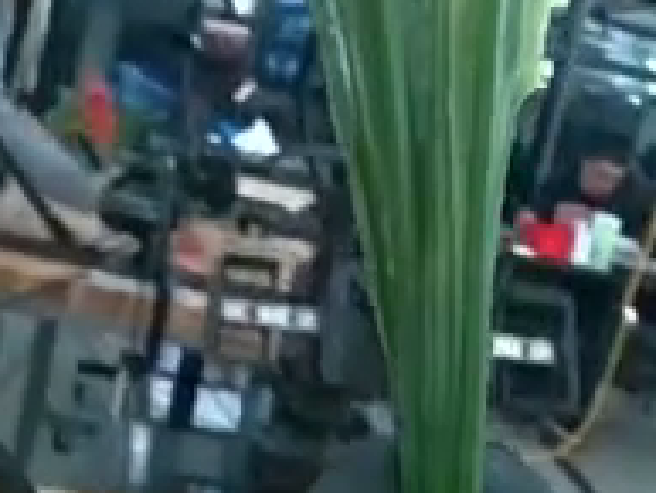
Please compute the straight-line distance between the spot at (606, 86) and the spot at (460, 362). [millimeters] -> 4396 mm.
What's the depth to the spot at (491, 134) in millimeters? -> 92 mm.
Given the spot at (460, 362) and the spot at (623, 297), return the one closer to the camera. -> The spot at (460, 362).
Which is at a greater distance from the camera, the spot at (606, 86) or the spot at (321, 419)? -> The spot at (606, 86).
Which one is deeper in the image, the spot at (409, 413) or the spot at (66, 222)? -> The spot at (66, 222).
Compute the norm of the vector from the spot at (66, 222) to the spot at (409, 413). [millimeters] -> 1777 mm.
